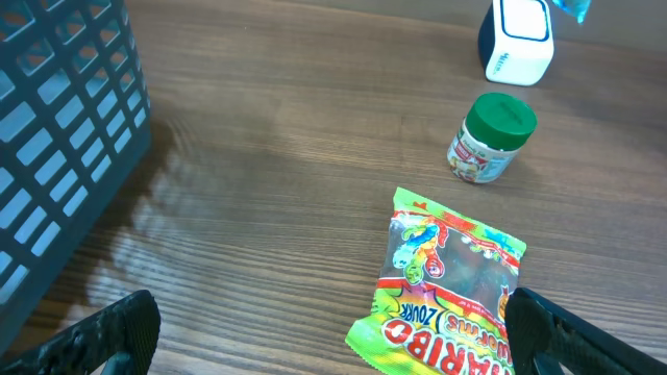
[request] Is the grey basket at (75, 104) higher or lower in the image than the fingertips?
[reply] higher
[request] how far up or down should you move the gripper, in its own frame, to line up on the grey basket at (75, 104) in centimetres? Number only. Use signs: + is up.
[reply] 1.7
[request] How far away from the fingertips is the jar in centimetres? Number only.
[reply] 30.8
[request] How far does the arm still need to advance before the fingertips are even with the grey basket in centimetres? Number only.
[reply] 18.4
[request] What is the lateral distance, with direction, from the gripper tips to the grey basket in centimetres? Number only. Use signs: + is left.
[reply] 19.6
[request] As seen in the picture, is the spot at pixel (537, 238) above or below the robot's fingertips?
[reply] above
